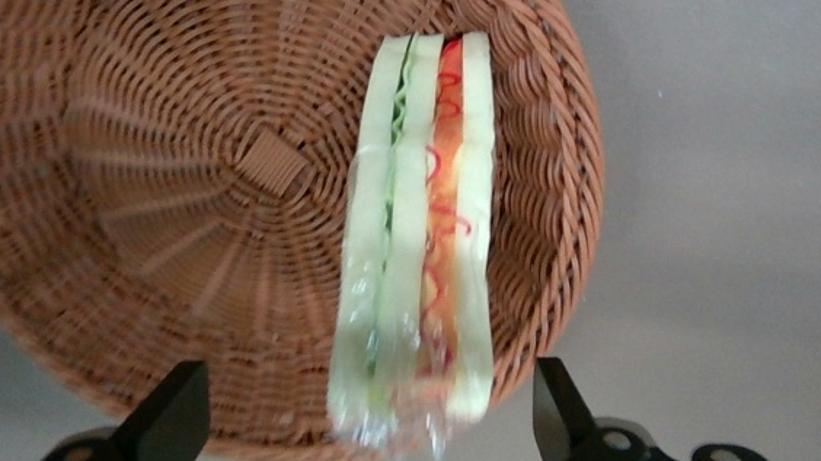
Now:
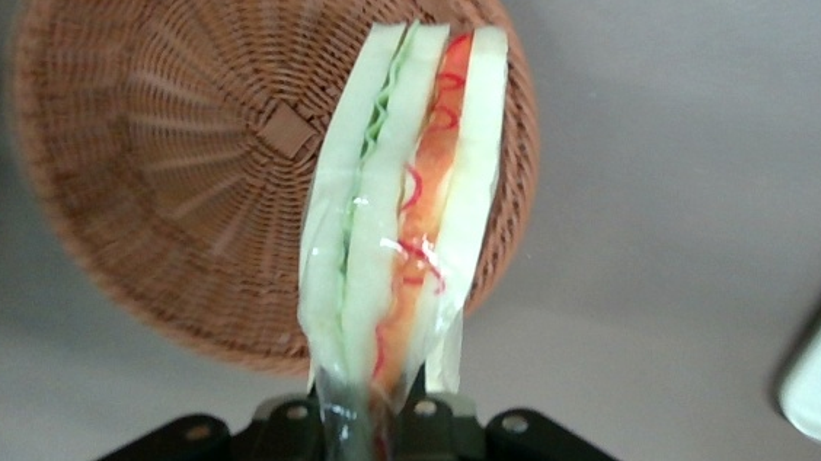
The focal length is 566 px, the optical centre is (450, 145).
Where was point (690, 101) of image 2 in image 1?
[789, 94]
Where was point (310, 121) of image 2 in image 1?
[301, 148]
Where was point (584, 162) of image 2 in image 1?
[652, 179]
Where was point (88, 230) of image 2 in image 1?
[28, 302]
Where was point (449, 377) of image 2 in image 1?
moved
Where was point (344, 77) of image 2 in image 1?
[340, 90]
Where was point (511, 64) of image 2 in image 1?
[564, 61]
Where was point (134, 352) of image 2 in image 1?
hidden
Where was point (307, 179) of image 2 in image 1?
[304, 221]
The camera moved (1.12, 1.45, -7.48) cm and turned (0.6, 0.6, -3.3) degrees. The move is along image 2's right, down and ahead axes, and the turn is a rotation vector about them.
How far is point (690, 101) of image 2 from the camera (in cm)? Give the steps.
Match in image 1: (789, 94)
Lens distortion: small
Corrected for the turn = (789, 94) rotated by (-0.6, -0.6, 3.3) degrees = (783, 120)
Shift in x = 783 - 690 = 93 px
Pixels from centre = 783 - 450 = 333 px
Depth = (focal length · move right - pixels from centre · move ahead) / shift = (566 · 1.12 - 333 · (-7.48)) / 93 = (633.92 - (-2490.84)) / 93 = 3124.76 / 93 = 33.6 cm
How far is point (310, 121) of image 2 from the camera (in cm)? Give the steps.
Match in image 1: (301, 148)
Lens distortion: small
Corrected for the turn = (301, 148) rotated by (-0.6, -0.6, 3.3) degrees = (295, 145)
Shift in y = 145 - 121 = 24 px
Pixels from centre = 145 - 145 = 0 px
Depth = (focal length · move down - pixels from centre · move ahead) / shift = (566 · 1.45 - 0 · (-7.48)) / 24 = (820.7 - 0) / 24 = 820.7 / 24 = 34.2 cm
